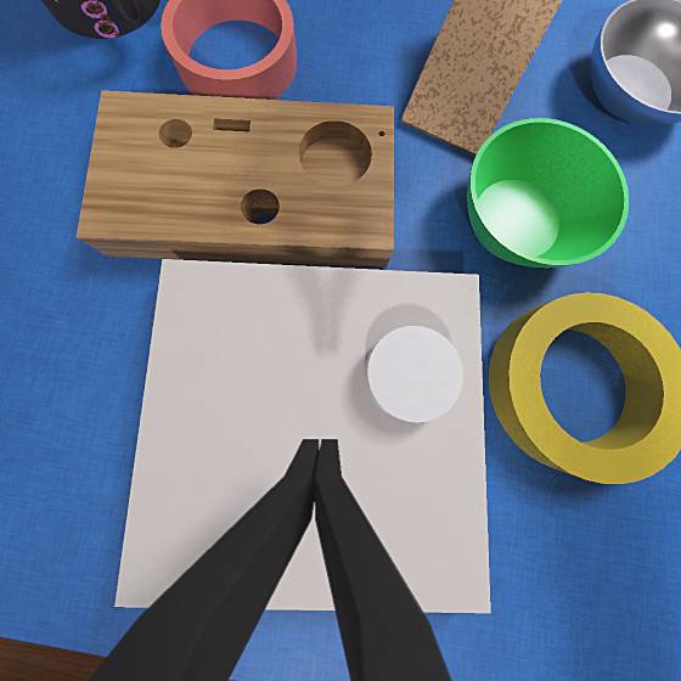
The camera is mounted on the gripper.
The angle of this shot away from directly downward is 9°.
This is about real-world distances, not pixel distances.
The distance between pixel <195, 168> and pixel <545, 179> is 0.243 metres.
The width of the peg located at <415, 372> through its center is 0.052 metres.
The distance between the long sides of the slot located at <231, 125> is 0.008 metres.
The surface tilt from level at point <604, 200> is 69°.
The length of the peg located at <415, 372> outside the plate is 0.015 metres.
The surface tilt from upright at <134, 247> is 0°.
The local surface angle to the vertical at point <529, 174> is 33°.
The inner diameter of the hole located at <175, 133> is 0.021 metres.
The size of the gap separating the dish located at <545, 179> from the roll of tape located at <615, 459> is 0.018 metres.
